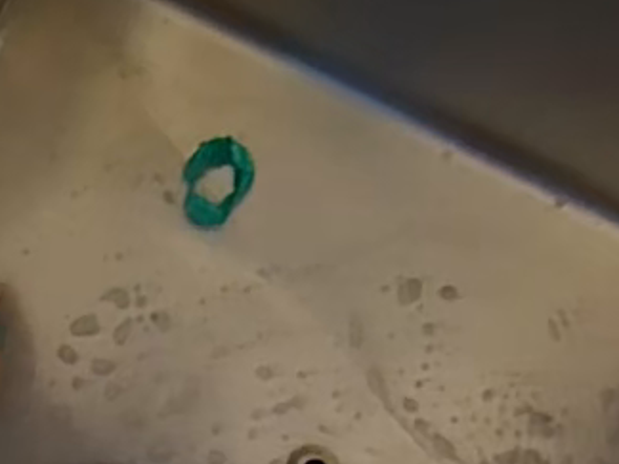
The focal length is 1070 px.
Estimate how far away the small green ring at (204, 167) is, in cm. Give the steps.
Endpoints: (218, 136), (218, 227)
Actual size ≈ 5.6 cm
Size in the image = 227 - 136 = 91 px
Depth = focal length · actual size / size in the image = 1070 · 5.6 / 91 = 65.8 cm
